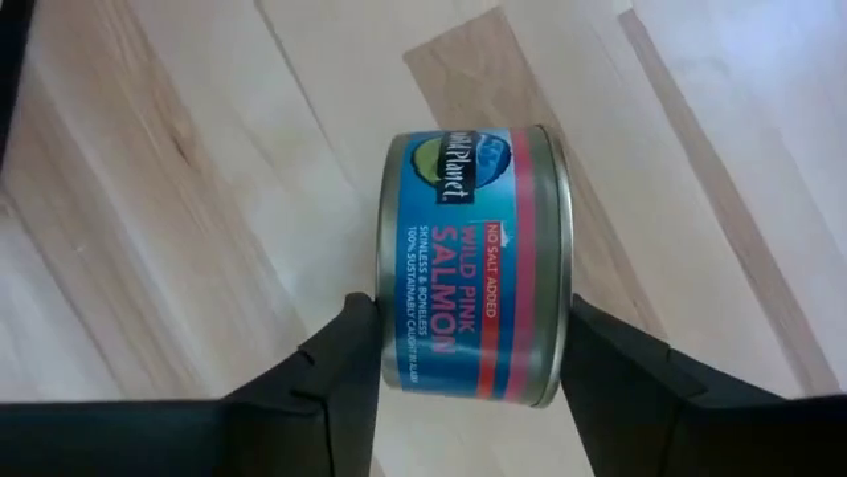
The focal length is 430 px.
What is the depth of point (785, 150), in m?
0.19
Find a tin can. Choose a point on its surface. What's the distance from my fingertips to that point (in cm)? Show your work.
Where the fingertips would meet: pixel (467, 318), depth ≈ 11.0 cm
Tin can: pixel (474, 236), depth ≈ 9.0 cm
Forward = object depth - fingertip depth = 9.0 - 11.0 = -2.0 cm
Right of the fingertips ≈ 0.0 cm
Down from the fingertips ≈ -2.0 cm
Total distance = √(forward² + right² + down²) = √((-2.0)² + 0.0² + (-2.0)²) = 2.8 cm
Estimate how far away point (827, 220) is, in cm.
18.8
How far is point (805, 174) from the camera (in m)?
0.19
